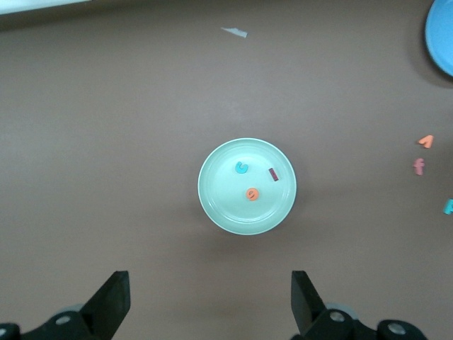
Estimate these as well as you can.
Gripper needs to go left or right to reach the green plate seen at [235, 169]?
Answer: right
To aim the TCP right at the green plate, is that up or down in the image?
Answer: up
